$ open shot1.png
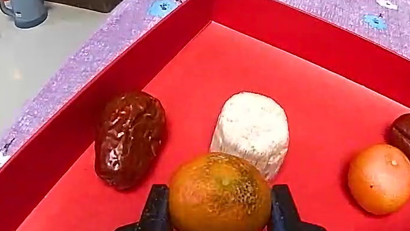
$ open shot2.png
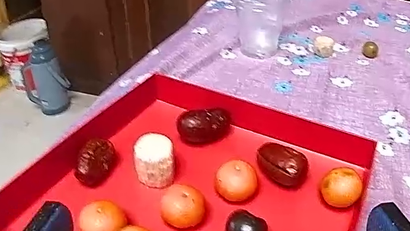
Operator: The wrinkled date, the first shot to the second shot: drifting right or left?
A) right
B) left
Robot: A
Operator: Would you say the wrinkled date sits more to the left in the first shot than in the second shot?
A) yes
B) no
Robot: A
